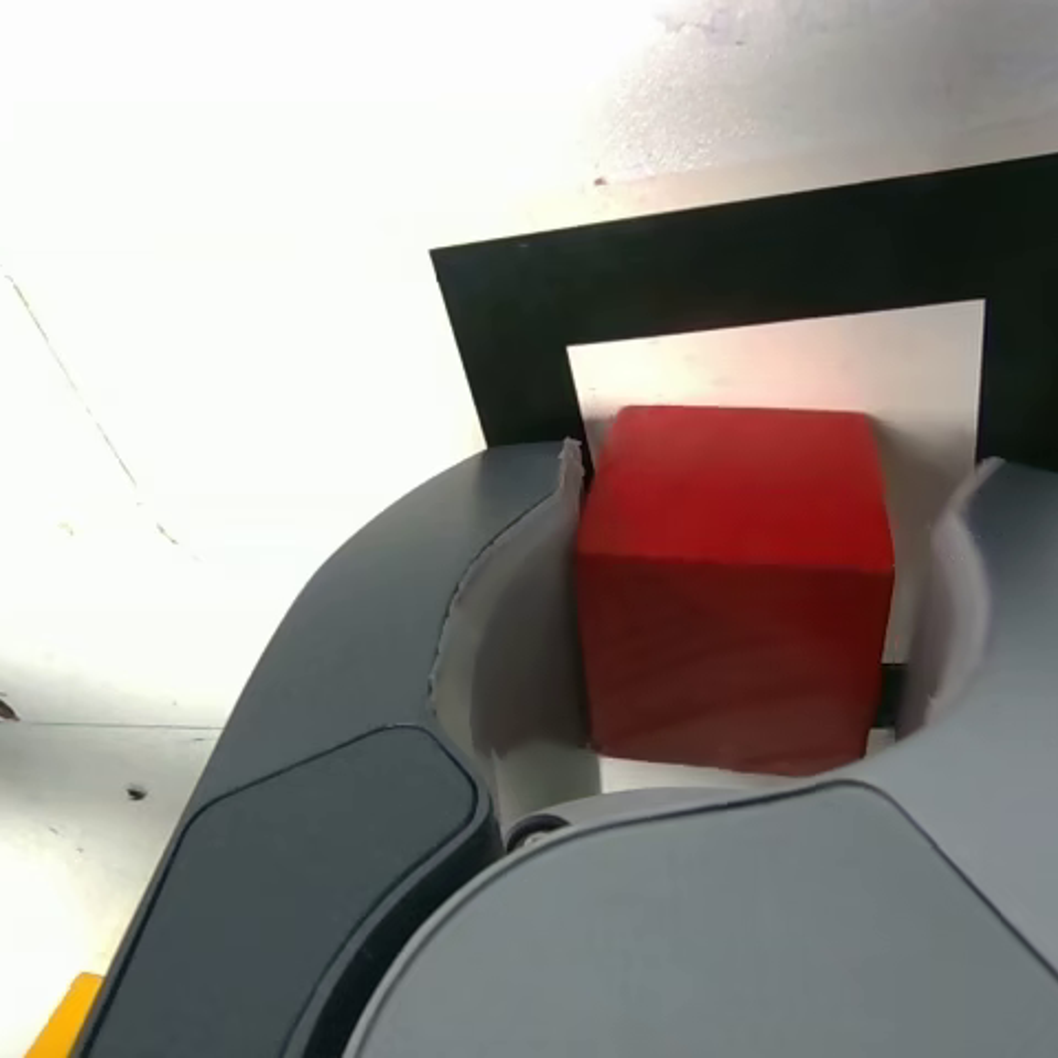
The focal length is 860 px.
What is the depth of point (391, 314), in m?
0.140
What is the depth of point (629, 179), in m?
0.120
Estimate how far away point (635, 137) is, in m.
0.117
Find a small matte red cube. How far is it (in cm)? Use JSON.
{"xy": [737, 563], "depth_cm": 10.7}
